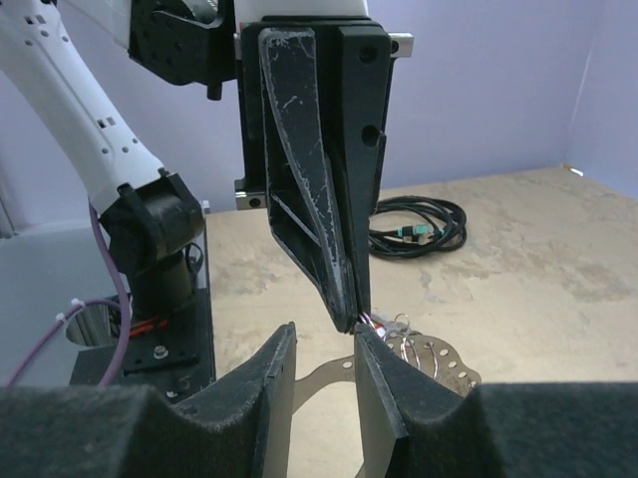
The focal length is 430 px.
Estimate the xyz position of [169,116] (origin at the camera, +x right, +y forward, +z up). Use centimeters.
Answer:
(-22.9, 67.3, 19.0)

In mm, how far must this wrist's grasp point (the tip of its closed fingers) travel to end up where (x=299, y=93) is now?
92

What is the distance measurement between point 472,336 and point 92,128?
0.415 meters

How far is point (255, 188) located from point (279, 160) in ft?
0.099

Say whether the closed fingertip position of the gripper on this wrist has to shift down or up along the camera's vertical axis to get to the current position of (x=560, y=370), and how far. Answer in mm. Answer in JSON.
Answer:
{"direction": "down", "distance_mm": 95}

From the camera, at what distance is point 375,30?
17.5 cm

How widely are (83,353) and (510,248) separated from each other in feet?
1.746

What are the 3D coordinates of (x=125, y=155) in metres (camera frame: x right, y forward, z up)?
(-0.179, 0.406, 0.077)

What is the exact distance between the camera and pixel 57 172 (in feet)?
2.190

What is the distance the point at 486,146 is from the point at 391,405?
85.0 cm

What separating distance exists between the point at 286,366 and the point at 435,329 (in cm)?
37.1

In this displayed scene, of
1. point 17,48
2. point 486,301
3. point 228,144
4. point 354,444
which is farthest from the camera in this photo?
point 228,144

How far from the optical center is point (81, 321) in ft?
1.573

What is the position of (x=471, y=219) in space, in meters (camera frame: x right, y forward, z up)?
(0.238, 0.670, 0.030)

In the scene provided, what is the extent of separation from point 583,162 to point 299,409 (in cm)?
78.4

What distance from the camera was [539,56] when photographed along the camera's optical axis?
77.9 cm

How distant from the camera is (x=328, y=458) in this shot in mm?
328

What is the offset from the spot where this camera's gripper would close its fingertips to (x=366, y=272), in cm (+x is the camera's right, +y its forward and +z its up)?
(1.8, 3.2, 1.4)

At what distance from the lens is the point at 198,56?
0.271m

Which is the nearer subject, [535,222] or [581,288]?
[581,288]

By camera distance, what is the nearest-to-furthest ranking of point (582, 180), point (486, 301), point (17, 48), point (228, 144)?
point (17, 48) < point (486, 301) < point (228, 144) < point (582, 180)

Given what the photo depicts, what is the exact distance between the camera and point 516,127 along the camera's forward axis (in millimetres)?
836

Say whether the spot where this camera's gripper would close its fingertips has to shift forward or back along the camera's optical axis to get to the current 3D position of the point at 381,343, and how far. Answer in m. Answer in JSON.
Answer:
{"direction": "back", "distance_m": 0.026}

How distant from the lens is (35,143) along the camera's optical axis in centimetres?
64.1

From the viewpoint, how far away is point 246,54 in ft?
0.589

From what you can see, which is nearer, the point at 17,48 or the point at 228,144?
the point at 17,48

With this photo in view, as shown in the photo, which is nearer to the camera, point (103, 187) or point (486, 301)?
point (103, 187)
